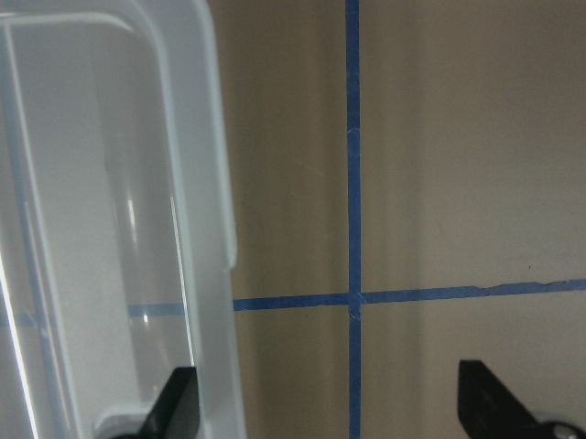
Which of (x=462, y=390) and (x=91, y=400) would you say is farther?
(x=91, y=400)

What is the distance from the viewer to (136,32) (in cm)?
29.8

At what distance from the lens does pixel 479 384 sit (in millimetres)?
129

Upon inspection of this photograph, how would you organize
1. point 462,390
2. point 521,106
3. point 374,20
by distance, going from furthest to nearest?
1. point 521,106
2. point 374,20
3. point 462,390

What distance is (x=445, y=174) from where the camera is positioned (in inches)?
13.27

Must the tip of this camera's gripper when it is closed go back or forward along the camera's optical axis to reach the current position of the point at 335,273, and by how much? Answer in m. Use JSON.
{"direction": "forward", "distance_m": 0.184}

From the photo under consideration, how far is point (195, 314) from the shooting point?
0.34 metres

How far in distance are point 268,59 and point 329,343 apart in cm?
22.9

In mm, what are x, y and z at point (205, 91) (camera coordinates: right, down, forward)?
(-65, -94, 309)

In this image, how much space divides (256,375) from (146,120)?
0.724ft

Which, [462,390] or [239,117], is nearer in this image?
[462,390]

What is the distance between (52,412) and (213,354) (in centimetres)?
13.8

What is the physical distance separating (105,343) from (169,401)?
9.83 inches

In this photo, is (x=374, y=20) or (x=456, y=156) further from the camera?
(x=456, y=156)

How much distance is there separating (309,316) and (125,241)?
0.16 metres

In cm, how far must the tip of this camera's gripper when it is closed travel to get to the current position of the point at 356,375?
22.0

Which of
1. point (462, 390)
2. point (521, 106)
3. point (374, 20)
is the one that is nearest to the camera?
point (462, 390)

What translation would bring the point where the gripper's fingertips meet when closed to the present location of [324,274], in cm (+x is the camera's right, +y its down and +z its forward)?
(1.2, -1.3, 18.4)

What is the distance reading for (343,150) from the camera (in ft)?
1.07

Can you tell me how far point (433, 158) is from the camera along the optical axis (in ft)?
1.09

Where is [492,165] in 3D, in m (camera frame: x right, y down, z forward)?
(0.157, -0.043, 0.339)

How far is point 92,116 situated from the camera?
1.002ft

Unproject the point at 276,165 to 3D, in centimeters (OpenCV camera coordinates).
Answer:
(-1.4, -4.2, 32.4)

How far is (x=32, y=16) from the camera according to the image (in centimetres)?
29.0

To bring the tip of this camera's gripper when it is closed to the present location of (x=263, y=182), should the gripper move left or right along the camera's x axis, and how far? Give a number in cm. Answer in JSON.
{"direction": "left", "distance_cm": 3.6}

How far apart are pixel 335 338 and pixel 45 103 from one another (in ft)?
0.93

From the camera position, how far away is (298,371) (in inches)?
14.07
